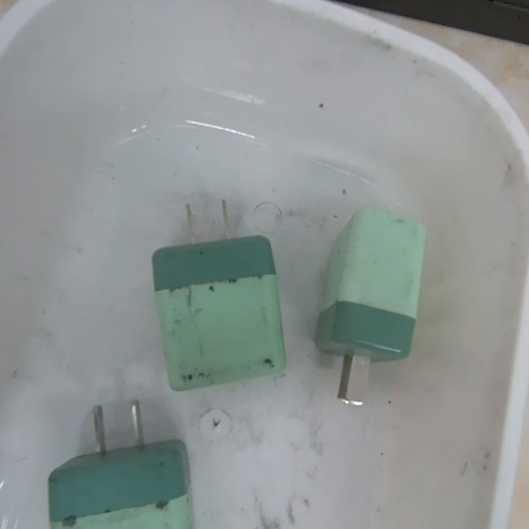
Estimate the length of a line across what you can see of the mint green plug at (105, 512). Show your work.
True size ≈ 4.1 cm
Endpoints: (50, 518), (190, 505)
Apparent size = √((190 − 50)² + (518 − 505)²) = 141 px
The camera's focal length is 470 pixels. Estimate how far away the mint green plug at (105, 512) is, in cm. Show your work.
Distance from the camera = focal length × true size / apparent size = 470 × 4.1 / 141 = 13.7 cm
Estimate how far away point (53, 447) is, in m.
0.168
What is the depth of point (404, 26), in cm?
21.2
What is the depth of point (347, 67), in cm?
15.1
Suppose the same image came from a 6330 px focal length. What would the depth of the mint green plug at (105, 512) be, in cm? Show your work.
Distance from the camera = focal length × true size / apparent size = 6330 × 4.1 / 141 = 184.1 cm
